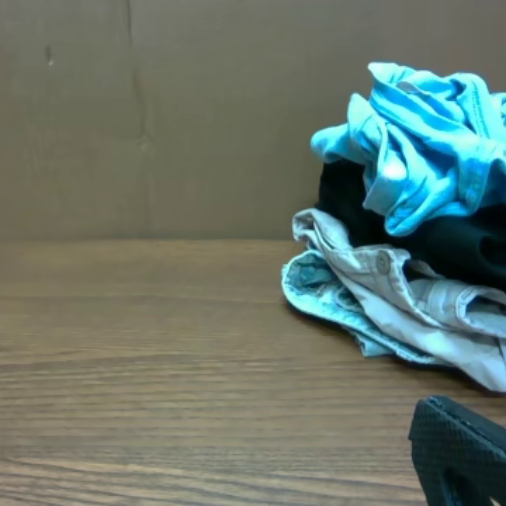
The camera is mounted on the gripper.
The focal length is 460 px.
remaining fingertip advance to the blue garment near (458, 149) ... 247 mm
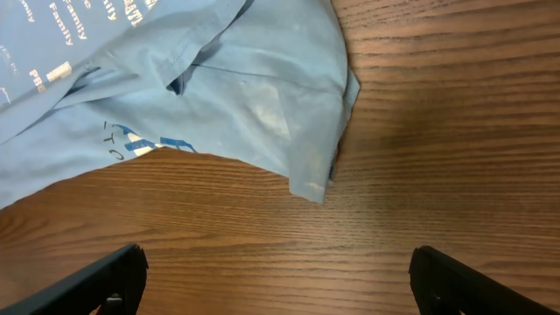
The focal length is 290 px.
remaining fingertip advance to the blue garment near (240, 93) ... 145 mm
